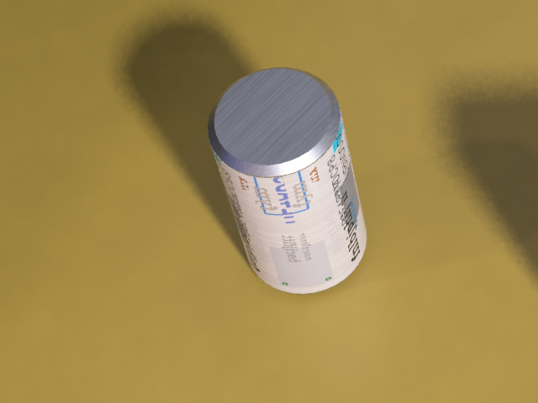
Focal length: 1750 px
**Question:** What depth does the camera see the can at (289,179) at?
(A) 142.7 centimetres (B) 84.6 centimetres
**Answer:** (B) 84.6 centimetres

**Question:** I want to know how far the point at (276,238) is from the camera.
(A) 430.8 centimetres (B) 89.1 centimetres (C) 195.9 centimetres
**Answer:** (B) 89.1 centimetres

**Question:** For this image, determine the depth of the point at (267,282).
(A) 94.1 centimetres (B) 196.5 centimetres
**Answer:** (A) 94.1 centimetres

